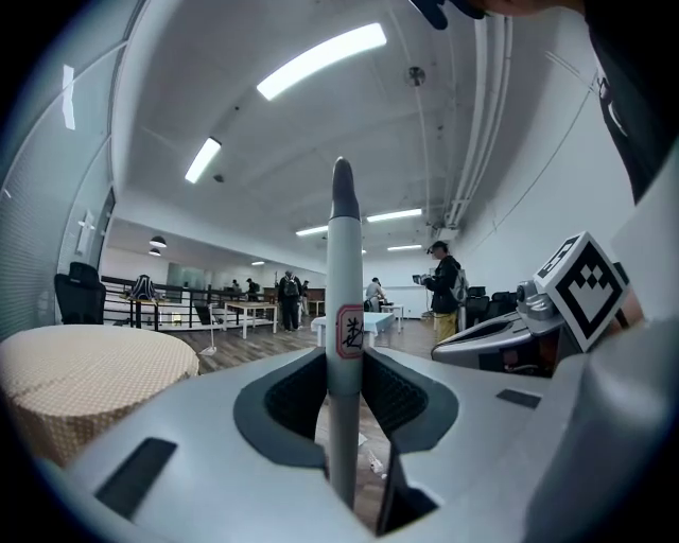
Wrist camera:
The surface at <359, 374> sits 0.08 meters from the camera.
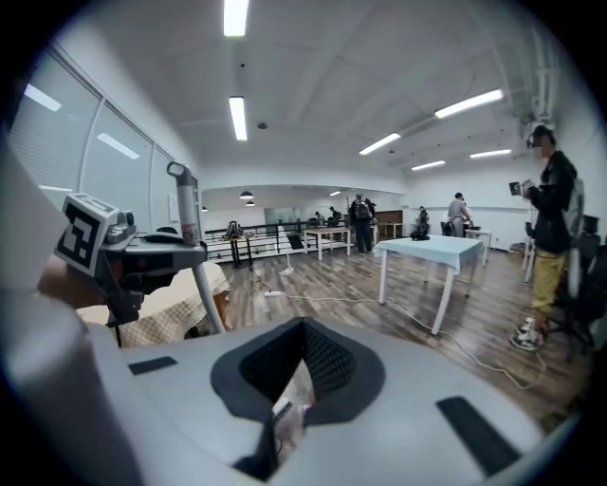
The surface at <269, 123> sits 2.86 meters from the camera.
